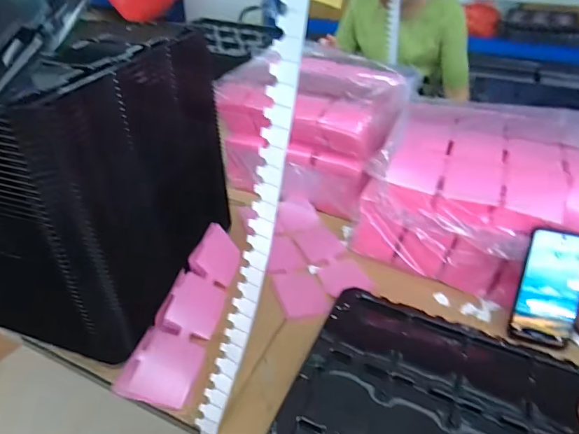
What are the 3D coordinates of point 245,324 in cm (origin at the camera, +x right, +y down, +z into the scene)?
(-5.1, 12.4, 48.5)

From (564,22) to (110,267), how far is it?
88.07 inches

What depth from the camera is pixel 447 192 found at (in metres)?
0.599

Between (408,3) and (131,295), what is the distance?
3.965 ft

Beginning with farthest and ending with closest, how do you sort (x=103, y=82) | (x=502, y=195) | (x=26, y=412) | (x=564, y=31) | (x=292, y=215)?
(x=564, y=31)
(x=26, y=412)
(x=292, y=215)
(x=502, y=195)
(x=103, y=82)

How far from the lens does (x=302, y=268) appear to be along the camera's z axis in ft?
2.398

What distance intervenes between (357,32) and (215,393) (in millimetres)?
1344

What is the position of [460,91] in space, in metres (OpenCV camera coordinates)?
(0.568, -0.418, 1.399)

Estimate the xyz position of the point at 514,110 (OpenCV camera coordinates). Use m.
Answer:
(0.396, -0.186, 0.739)

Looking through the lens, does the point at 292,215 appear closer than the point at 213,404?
No

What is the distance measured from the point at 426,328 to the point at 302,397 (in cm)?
20.4

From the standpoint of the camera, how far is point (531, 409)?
1.619 feet

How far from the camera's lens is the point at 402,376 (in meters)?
0.537

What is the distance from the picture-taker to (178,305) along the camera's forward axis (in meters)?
0.620

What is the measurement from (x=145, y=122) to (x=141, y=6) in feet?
7.949

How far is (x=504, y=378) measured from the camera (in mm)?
541

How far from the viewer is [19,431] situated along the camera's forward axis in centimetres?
116.7

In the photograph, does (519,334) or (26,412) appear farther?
(26,412)

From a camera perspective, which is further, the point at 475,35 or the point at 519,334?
the point at 475,35

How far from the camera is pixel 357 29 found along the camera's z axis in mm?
1477

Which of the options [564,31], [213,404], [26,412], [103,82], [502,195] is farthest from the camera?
[564,31]

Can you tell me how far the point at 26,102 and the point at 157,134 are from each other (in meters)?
0.187

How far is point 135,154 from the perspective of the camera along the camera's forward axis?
0.518 m
